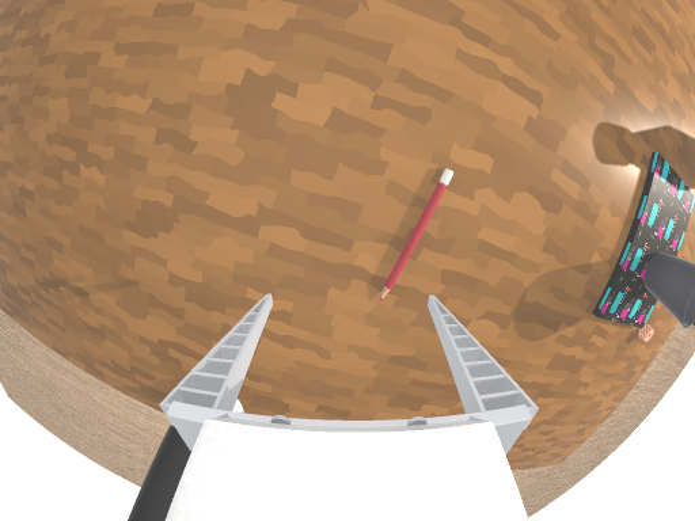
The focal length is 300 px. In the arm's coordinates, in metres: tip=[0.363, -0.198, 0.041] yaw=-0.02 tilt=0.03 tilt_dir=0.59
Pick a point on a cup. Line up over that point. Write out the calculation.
Cup: pixel (671, 285)
Going straight down, the gripper lands at: (347, 241)
Gap right in the image ≈ 0.371 m
Gap up in the image ≈ -0.024 m
Image right, in the arm's axes = (cos(yaw), sin(yaw)) = (cos(-0.02), sin(-0.02)) = (1.000, -0.020)
Image up, in the arm's axes = (-sin(yaw), cos(yaw)) = (0.020, 1.000)
Move = gap right × image right + gap up × image up = 0.371 × (1.000, -0.020) + (-0.024) × (0.020, 1.000) = (0.371, -0.031) m
New position = tip + move = (0.363, -0.198) + (0.371, -0.031) = (0.734, -0.229) m
Length of the move = √(0.371² + (-0.031)²) = 0.372 m
Already lined up (within 0.02 m)? 0.372 ≥ 0.02, so no
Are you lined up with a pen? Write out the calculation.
Pen: pixel (417, 231)
Going straight down, the gripper lands at: (347, 241)
Gap right in the image ≈ 0.054 m
Gap up in the image ≈ 0.010 m
Image right, in the arm's axes = (cos(yaw), sin(yaw)) = (cos(-0.02), sin(-0.02)) = (1.000, -0.020)
Image up, in the arm's axes = (-sin(yaw), cos(yaw)) = (0.020, 1.000)
Move = gap right × image right + gap up × image up = 0.054 × (1.000, -0.020) + 0.010 × (0.020, 1.000) = (0.054, 0.009) m
New position = tip + move = (0.363, -0.198) + (0.054, 0.009) = (0.417, -0.189) m
Length of the move = √(0.054² + 0.009²) = 0.055 m
Lined up (within 0.02 m)? 0.055 ≥ 0.02, so no
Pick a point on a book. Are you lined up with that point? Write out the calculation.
Book: pixel (645, 242)
Going straight down, the gripper lands at: (347, 241)
Gap right in the image ≈ 0.354 m
Gap up in the image ≈ 0.010 m
Image right, in the arm's axes = (cos(yaw), sin(yaw)) = (cos(-0.02), sin(-0.02)) = (1.000, -0.020)
Image up, in the arm's axes = (-sin(yaw), cos(yaw)) = (0.020, 1.000)
Move = gap right × image right + gap up × image up = 0.354 × (1.000, -0.020) + 0.010 × (0.020, 1.000) = (0.354, 0.003) m
New position = tip + move = (0.363, -0.198) + (0.354, 0.003) = (0.717, -0.195) m
Length of the move = √(0.354² + 0.003²) = 0.354 m
Lined up (within 0.02 m)? 0.354 ≥ 0.02, so no
